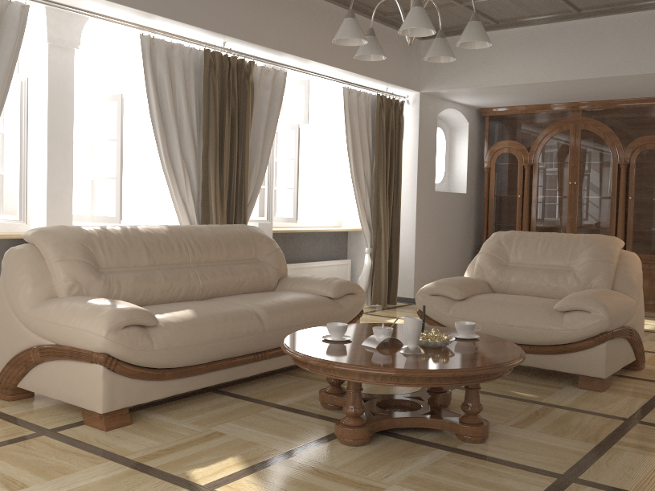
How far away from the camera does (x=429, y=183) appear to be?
7.95 metres

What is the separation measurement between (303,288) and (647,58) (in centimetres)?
390

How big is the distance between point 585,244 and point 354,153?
2867mm

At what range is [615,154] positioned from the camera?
786cm

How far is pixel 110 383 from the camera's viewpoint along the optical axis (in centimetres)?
325

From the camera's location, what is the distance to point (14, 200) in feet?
16.4

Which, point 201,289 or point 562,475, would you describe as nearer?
point 562,475

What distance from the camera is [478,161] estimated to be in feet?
29.3

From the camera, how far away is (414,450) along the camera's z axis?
3088 millimetres

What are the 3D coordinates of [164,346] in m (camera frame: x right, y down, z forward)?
(-0.78, 0.49, 3.43)

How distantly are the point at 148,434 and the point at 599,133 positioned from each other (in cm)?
646

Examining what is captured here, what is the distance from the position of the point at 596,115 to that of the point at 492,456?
594 centimetres

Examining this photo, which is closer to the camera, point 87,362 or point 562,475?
point 562,475

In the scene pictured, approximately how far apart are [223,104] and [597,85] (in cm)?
380

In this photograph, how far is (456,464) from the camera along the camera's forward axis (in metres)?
2.93

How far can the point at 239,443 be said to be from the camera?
3.11 meters

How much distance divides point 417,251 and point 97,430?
5.05 metres

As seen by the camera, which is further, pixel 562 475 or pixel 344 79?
pixel 344 79

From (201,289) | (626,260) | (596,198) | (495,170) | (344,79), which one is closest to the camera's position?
(201,289)

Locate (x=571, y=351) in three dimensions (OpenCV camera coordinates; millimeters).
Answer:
(1460, 633, 4260)

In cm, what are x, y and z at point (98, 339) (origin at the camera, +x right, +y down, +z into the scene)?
(-102, 42, 320)

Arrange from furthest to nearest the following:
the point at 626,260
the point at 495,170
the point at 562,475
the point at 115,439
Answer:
1. the point at 495,170
2. the point at 626,260
3. the point at 115,439
4. the point at 562,475

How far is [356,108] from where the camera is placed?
7.01 metres
